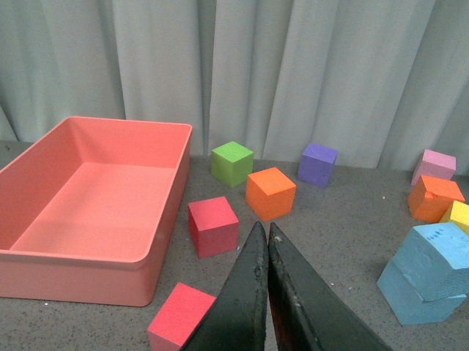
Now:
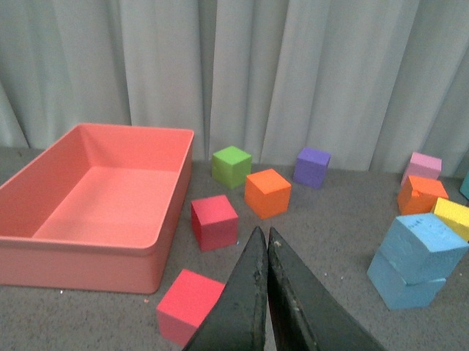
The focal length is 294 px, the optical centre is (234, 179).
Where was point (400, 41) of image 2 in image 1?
[417, 29]
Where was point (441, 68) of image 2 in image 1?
[461, 59]
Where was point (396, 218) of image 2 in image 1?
[413, 227]
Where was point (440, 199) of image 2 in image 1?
[456, 202]
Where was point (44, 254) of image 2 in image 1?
[24, 266]
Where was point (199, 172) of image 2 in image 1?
[198, 168]
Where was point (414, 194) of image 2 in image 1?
[427, 195]
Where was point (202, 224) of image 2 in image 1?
[200, 229]
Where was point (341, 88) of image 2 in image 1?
[350, 81]
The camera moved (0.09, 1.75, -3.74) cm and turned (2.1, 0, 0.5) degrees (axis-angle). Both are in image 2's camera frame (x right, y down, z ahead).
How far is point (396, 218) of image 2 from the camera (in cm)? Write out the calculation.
Match in image 1: (413, 227)
Lens distortion: small
Without the rotation = (413, 227) rotated by (-2.1, 0, -0.5) degrees = (415, 237)
Parallax in x = 415 - 396 = 19 px
Pixels from centre = 415 - 234 = 181 px
Depth = (focal length × move right - pixels from centre × move ahead) / parallax = (294 × 0.09 - 181 × (-3.74)) / 19 = (26.46 - (-676.94)) / 19 = 703.4 / 19 = 37.0 cm
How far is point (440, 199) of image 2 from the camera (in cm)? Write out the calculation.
Match in image 1: (456, 202)
Lens distortion: small
Without the rotation = (456, 202) rotated by (-2.1, 0, -0.5) degrees = (457, 211)
Parallax in x = 457 - 440 = 17 px
Pixels from centre = 457 - 234 = 223 px
Depth = (focal length × move right - pixels from centre × move ahead) / parallax = (294 × 0.09 - 223 × (-3.74)) / 17 = (26.46 - (-834.02)) / 17 = 860.48 / 17 = 50.6 cm
